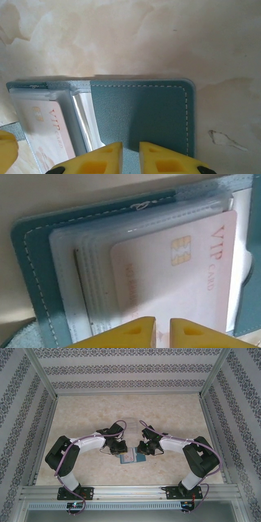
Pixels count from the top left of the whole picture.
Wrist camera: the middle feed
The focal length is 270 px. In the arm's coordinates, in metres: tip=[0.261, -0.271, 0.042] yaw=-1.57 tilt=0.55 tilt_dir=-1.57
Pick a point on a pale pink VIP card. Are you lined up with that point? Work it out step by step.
Pale pink VIP card: at (179, 272)
Where the gripper would land: (143, 305)
Gap right in the picture ≈ 0.016 m
Gap up in the picture ≈ 0.011 m
Picture right, in the arm's axes = (cos(yaw), sin(yaw)) = (cos(-1.57), sin(-1.57)) = (0.001, -1.000)
Picture up, in the arm's axes = (-sin(yaw), cos(yaw)) = (1.000, 0.001)
Move = gap right × picture right + gap up × picture up = 0.016 × (0.001, -1.000) + 0.011 × (1.000, 0.001) = (0.011, -0.016) m
Goal = tip + move = (0.261, -0.271) + (0.011, -0.016) = (0.272, -0.287) m
Distance to move = √(0.011² + (-0.016)²) = 0.019 m
Lined up (within 0.02 m)? 0.019 < 0.02, so yes
